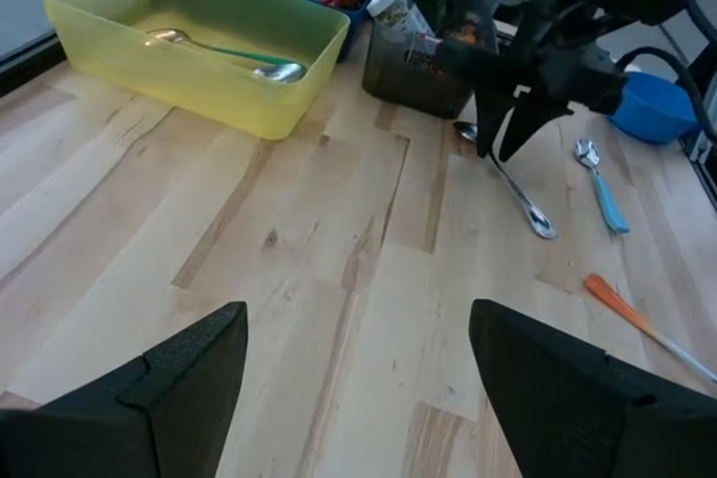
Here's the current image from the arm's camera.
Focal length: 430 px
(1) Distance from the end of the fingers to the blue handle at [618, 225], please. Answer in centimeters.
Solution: ~41.7 centimeters
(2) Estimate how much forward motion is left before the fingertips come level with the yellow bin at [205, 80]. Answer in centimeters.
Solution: ~31.3 centimeters
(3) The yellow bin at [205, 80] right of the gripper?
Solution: no
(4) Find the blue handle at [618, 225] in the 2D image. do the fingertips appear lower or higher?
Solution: lower
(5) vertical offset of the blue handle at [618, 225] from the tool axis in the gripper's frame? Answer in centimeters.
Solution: 7.0 centimeters down
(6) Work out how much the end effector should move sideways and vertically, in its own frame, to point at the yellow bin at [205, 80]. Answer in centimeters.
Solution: 11.6 centimeters left; 6.1 centimeters up
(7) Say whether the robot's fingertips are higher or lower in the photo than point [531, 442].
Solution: higher
